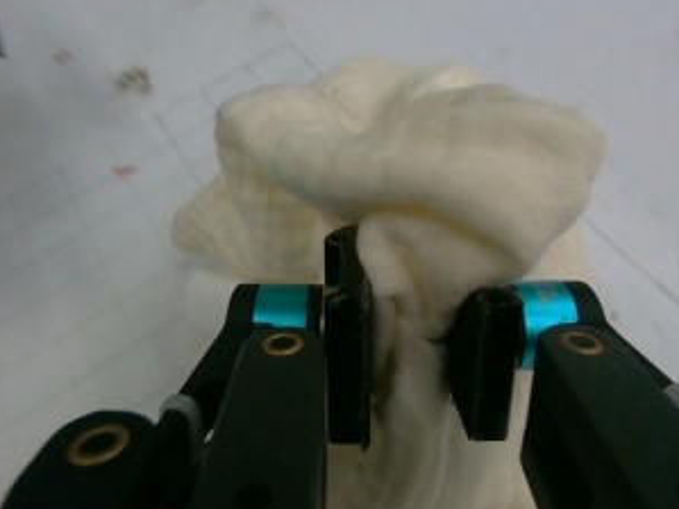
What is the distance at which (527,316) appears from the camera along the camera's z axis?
0.078m

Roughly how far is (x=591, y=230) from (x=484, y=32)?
106 mm

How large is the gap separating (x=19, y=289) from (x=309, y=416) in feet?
0.593

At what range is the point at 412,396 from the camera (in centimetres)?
9.2

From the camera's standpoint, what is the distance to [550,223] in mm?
86

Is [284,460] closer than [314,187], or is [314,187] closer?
[284,460]

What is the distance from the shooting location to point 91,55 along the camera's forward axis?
9.95 inches

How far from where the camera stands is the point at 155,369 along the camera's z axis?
166 mm

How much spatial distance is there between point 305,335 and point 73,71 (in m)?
0.244

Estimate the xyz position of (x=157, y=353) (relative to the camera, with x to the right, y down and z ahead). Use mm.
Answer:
(-61, 33, 168)

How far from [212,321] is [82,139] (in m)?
0.119

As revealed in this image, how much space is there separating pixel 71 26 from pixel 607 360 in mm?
306

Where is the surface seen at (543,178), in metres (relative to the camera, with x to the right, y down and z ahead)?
(0.036, -0.013, 0.086)

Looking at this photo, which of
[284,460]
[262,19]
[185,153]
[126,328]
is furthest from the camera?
[262,19]

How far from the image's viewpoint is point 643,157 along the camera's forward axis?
0.567ft

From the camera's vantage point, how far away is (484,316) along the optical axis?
7.6 cm

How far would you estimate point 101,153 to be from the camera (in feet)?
0.716

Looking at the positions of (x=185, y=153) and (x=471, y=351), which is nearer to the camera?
(x=471, y=351)

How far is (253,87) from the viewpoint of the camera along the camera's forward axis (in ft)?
0.729

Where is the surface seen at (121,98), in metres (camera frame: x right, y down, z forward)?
(-0.103, -0.074, 0.233)

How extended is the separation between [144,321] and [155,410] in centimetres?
3.2

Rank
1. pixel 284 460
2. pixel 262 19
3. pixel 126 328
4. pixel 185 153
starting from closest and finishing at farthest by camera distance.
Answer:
1. pixel 284 460
2. pixel 126 328
3. pixel 185 153
4. pixel 262 19

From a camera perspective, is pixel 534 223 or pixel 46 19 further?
pixel 46 19
